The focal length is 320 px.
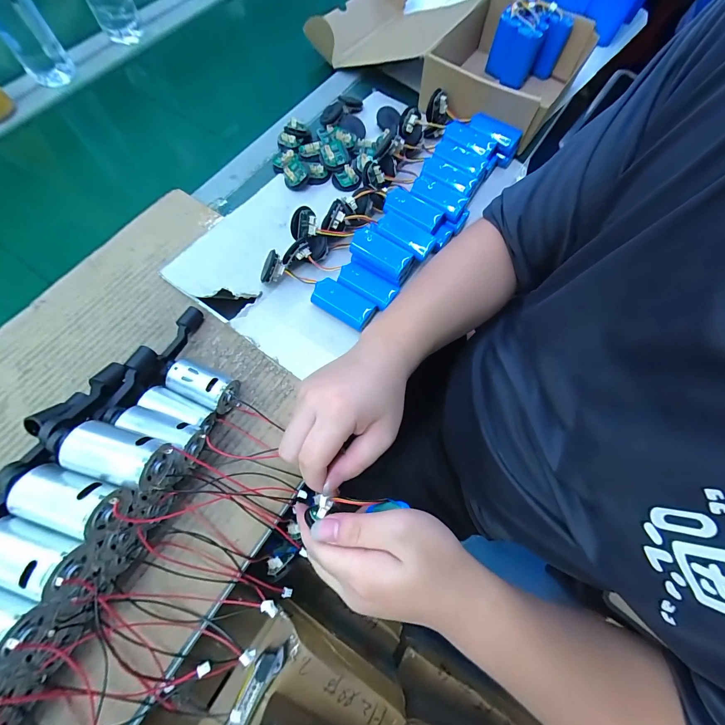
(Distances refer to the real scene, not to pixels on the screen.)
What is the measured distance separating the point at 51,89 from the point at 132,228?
0.32 meters

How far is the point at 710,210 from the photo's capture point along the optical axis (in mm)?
168

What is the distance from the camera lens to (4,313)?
1.980ft

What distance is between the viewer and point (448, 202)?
40.0 centimetres

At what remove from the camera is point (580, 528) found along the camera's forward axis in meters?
0.25

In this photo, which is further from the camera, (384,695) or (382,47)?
(382,47)

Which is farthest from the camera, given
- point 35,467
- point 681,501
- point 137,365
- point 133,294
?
point 133,294

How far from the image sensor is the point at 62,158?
1.771 feet

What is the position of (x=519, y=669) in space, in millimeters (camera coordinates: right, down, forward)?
(102, 200, 211)

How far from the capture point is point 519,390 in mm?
313

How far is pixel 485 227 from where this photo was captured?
343 millimetres

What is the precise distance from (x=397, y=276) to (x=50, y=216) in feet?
2.12

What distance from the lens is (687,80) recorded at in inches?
7.29

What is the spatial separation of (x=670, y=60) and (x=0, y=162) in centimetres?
78.8

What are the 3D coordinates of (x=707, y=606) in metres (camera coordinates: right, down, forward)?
(0.179, 0.126, 0.168)

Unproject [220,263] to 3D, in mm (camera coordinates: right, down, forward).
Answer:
(-167, -116, 380)

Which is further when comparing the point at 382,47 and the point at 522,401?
the point at 382,47

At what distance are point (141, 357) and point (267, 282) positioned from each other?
5.76 inches

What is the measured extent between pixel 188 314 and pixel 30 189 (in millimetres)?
469

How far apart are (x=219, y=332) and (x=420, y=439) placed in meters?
0.30

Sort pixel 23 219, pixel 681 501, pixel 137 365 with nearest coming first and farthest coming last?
pixel 681 501, pixel 137 365, pixel 23 219

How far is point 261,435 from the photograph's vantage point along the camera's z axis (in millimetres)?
317

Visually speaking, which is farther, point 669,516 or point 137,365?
point 137,365
